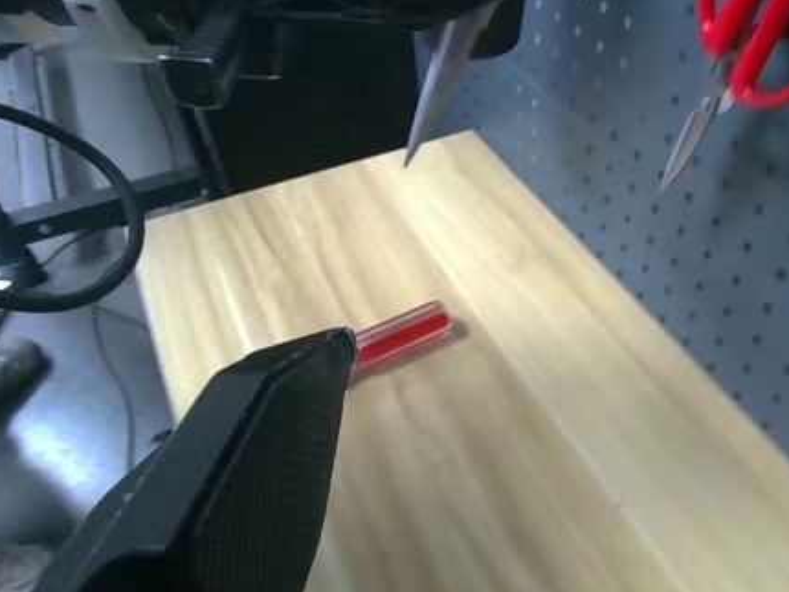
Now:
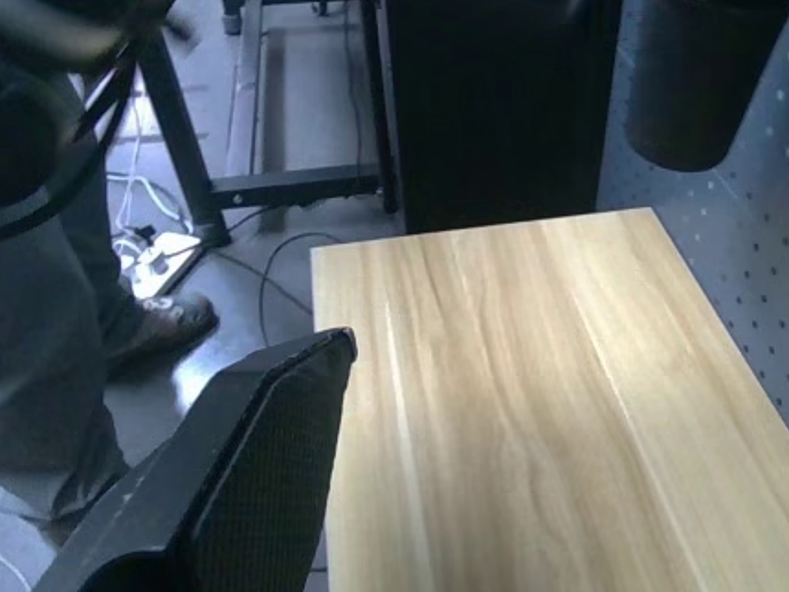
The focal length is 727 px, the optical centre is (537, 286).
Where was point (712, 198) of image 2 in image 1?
[523, 101]
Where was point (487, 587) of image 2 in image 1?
[371, 495]
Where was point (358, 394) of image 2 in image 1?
[204, 353]
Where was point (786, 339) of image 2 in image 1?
[612, 212]
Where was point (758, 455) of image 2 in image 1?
[608, 323]
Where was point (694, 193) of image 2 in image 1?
[507, 101]
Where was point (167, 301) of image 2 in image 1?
out of view
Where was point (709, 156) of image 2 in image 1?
[500, 38]
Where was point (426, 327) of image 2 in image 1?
[265, 277]
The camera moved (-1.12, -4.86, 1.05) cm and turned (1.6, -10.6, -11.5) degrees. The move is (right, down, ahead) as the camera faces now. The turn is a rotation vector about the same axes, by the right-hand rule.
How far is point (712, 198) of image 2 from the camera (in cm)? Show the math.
In image 1: (523, 101)
Lens distortion: small
Corrected for the turn = (523, 101) rotated by (-1.6, 10.6, 11.5) degrees = (693, 134)
Shift in y = 134 - 198 = -64 px
Pixels from centre = 134 - 286 = -152 px
Depth = (focal length * move down - pixels from centre * move ahead) / shift = (727 * (-4.86) - (-152) * 1.05) / (-64) = (-3533.22 - (-159.6)) / (-64) = -3373.62 / (-64) = 52.7 cm
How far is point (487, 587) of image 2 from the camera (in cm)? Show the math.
In image 1: (371, 495)
Lens distortion: small
Corrected for the turn = (371, 495) rotated by (-1.6, 10.6, 11.5) degrees = (468, 487)
Shift in y = 487 - 587 = -100 px
Pixels from centre = 487 - 286 = 201 px
Depth = (focal length * move down - pixels from centre * move ahead) / shift = (727 * (-4.86) - 201 * 1.05) / (-100) = (-3533.22 - 211.05) / (-100) = -3744.27 / (-100) = 37.4 cm
